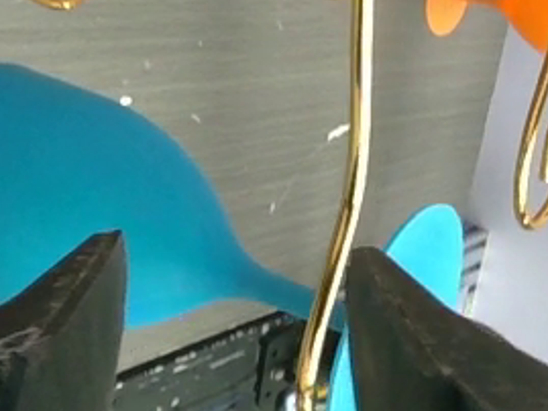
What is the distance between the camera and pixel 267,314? 66.6 cm
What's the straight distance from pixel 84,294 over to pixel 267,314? 56.2 cm
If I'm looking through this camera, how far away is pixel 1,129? 24.2 cm
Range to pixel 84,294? 11.0 cm
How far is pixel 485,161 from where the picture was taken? 90.9 cm
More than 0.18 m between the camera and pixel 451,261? yes
